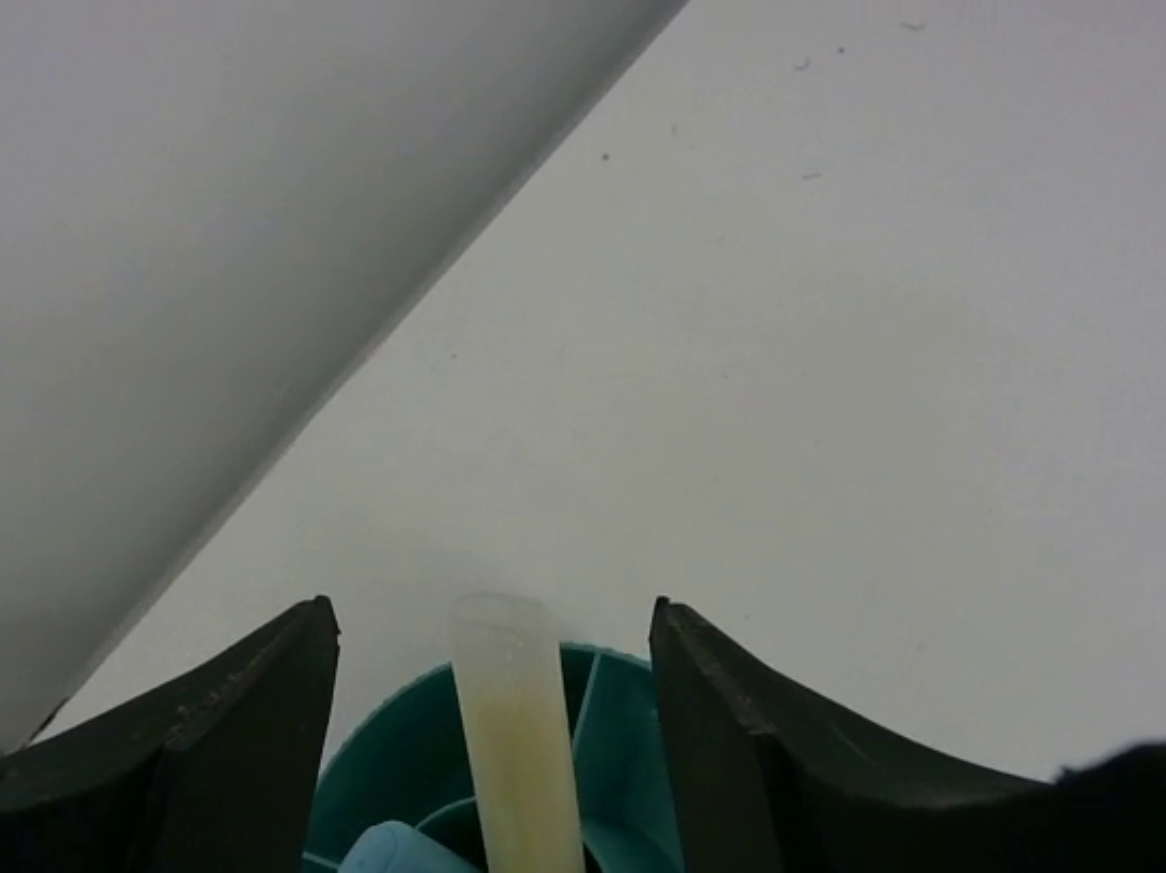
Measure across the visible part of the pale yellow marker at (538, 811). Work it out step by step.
Real size: about 2.1 cm
Opposite edges: (481, 819), (577, 807)
Apparent size = sqrt((577 - 481)^2 + (819 - 807)^2) = 97 px
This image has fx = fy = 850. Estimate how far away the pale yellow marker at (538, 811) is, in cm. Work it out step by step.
Depth = focal length * real size / apparent size = 850 * 2.1 / 97 = 18.4 cm
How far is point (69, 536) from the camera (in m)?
0.470
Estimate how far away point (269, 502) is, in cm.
41.3
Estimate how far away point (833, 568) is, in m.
0.310
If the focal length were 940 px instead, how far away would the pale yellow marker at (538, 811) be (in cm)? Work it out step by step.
Depth = focal length * real size / apparent size = 940 * 2.1 / 97 = 20.4 cm
